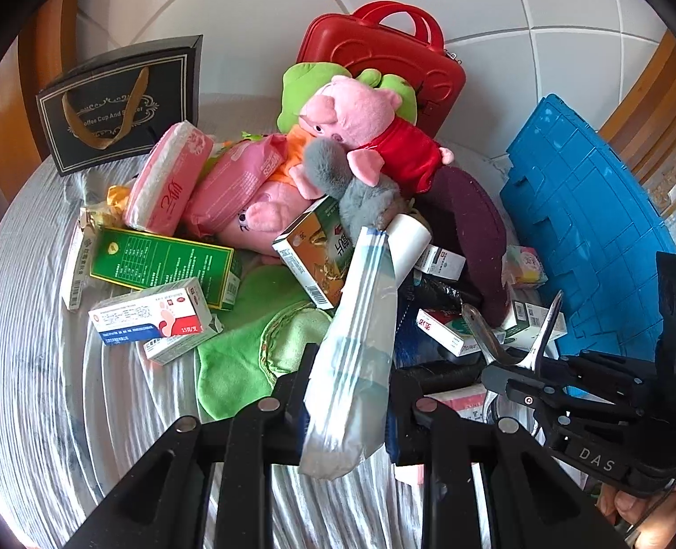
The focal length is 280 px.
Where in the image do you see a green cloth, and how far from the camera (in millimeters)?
(252, 352), 246 millimeters

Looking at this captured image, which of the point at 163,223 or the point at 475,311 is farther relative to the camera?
the point at 163,223

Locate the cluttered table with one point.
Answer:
(55, 361)

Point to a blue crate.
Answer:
(591,222)

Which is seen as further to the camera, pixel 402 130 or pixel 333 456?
pixel 402 130

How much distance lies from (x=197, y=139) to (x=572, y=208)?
0.56 m

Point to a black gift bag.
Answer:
(118,106)

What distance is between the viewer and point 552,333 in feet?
1.01

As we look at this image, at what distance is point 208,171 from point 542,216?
1.793ft

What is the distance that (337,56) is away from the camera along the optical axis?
328 mm

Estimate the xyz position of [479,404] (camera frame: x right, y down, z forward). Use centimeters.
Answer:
(14.8, 13.5, 23.5)

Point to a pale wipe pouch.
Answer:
[354, 338]

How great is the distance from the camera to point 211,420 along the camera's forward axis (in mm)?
208

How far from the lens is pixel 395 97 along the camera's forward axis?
313 millimetres

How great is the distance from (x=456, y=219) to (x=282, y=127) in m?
0.28

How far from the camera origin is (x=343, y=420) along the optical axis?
0.07 meters

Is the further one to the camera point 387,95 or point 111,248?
point 387,95

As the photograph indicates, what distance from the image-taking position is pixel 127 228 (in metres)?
0.21

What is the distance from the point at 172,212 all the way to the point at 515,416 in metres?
0.49

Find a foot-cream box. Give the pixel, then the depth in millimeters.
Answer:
[151, 314], 185 millimeters

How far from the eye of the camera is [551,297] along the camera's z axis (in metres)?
0.39

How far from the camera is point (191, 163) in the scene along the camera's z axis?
23.3 centimetres

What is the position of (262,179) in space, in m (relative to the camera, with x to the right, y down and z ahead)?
(-0.082, -0.103, 0.278)
